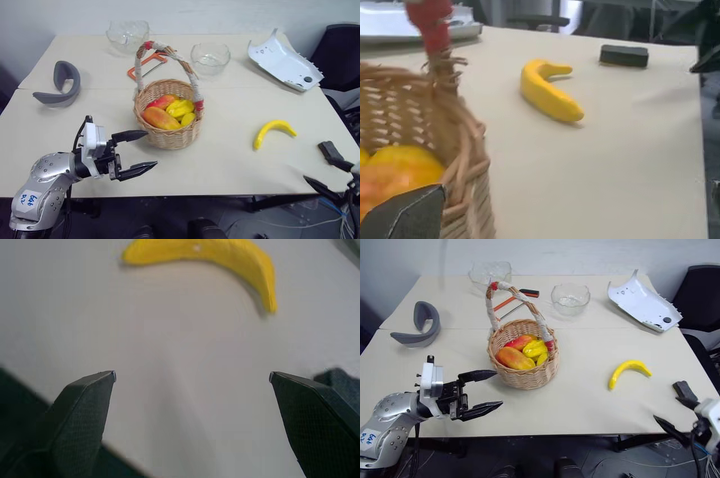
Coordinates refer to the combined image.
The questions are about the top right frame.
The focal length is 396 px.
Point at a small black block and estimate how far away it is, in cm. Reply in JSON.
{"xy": [624, 55], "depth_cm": 58.0}
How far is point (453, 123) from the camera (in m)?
0.219
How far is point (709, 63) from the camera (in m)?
0.446
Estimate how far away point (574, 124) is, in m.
0.431
